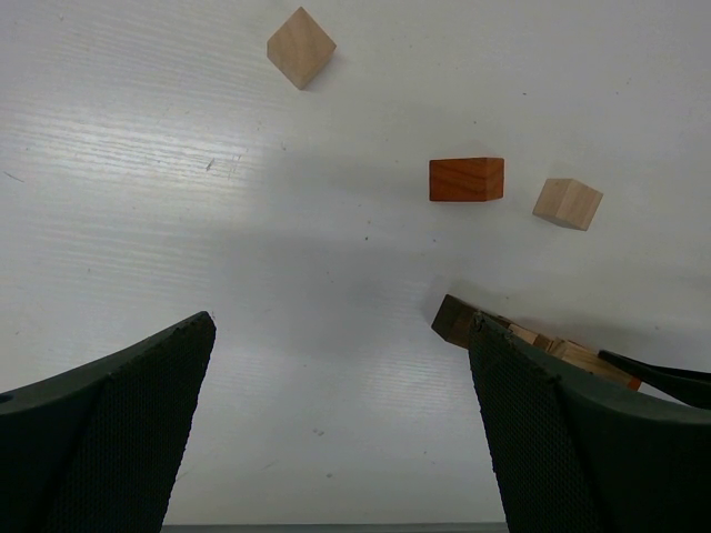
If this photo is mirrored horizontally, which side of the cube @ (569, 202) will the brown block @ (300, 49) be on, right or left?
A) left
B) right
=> B
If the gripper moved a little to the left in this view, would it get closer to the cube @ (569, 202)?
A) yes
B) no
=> B
